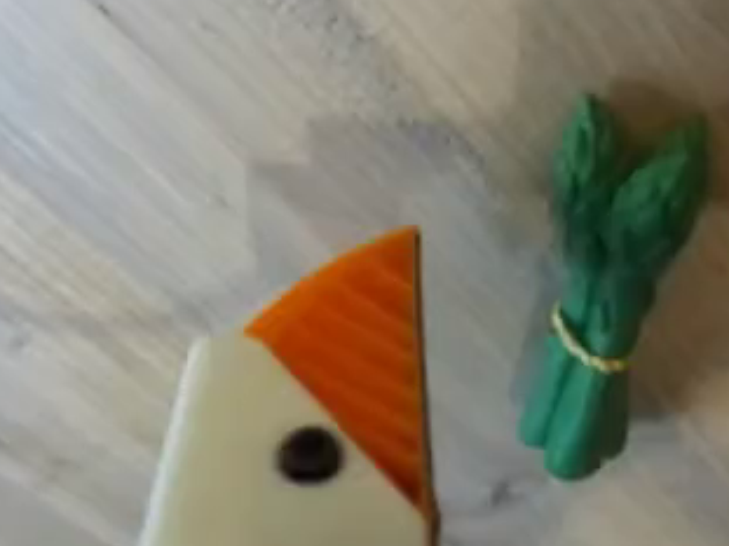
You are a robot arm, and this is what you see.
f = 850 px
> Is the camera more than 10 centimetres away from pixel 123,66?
Yes.
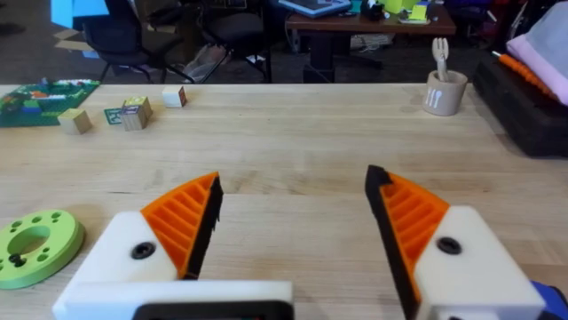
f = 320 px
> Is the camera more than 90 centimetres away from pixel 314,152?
No.
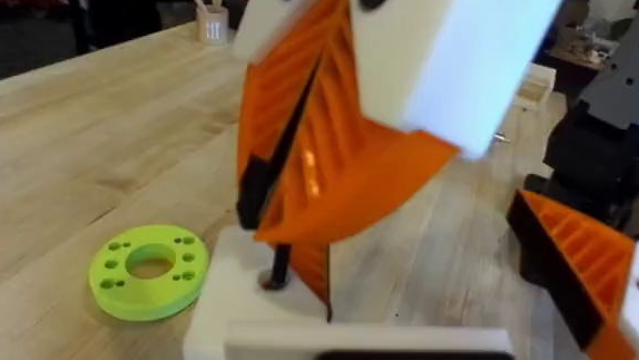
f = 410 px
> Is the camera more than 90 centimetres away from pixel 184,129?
No.
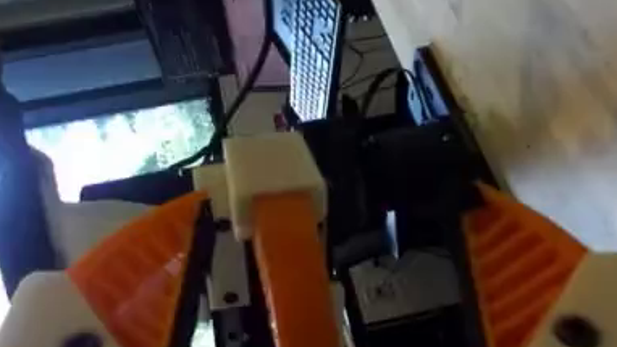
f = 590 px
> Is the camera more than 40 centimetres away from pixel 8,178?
No.
